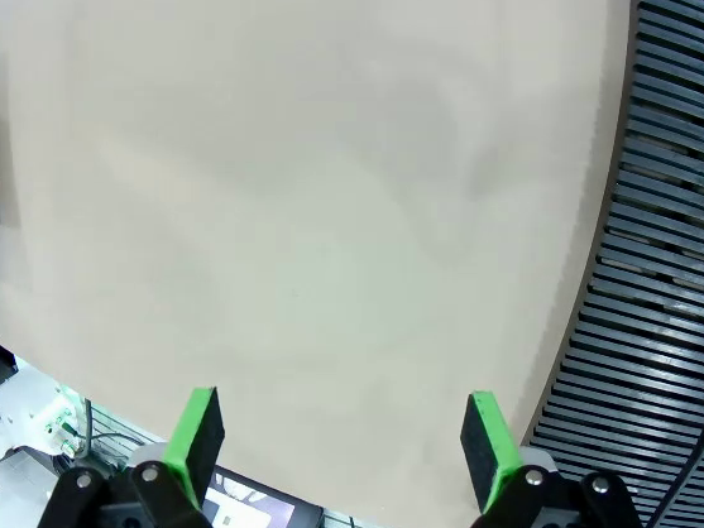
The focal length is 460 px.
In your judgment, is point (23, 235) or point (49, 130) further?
point (23, 235)

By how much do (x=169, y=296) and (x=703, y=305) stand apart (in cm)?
36.1

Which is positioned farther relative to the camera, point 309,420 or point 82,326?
point 82,326

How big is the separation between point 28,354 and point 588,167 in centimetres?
62.6

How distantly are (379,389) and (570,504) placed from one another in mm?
217

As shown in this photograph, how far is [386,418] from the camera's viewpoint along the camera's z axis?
302 millimetres

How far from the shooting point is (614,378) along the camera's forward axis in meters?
0.22

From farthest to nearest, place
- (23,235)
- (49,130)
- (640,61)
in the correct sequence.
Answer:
(23,235) > (49,130) > (640,61)

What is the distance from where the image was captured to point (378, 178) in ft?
0.82

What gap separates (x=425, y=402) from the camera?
0.942 feet

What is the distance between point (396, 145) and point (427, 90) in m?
0.04

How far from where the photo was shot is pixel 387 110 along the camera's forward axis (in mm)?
235

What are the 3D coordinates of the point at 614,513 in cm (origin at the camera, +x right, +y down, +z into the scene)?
(5.7, 5.3, 7.5)

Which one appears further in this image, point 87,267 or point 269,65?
point 87,267

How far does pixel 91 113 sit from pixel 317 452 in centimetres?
32.8

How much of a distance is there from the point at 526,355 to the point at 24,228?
1.575 feet

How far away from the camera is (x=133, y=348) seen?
0.38m

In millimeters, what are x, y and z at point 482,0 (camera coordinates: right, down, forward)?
(67, -134, 198)

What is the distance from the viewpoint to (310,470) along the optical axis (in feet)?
1.14

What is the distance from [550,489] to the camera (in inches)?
3.34

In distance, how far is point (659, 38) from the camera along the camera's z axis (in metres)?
0.16

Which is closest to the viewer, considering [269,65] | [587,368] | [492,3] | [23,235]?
[492,3]

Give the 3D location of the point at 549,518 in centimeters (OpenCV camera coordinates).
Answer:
(4.5, 5.6, 8.3)
